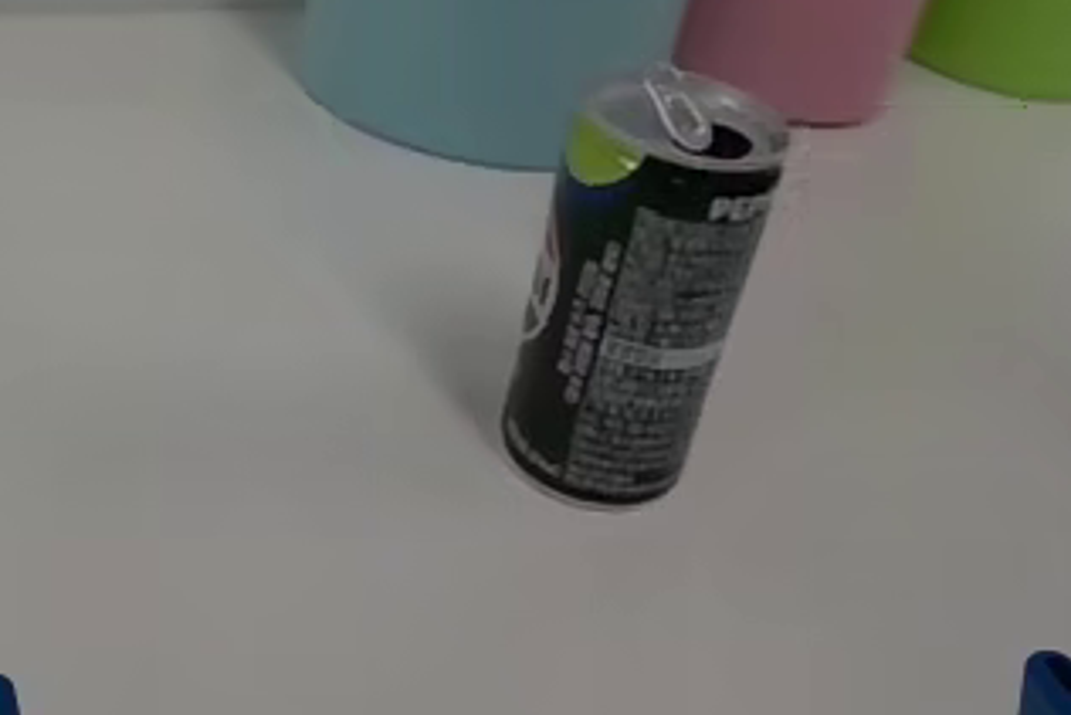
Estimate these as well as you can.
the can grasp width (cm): 4.9
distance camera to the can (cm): 31.4
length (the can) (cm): 11.2
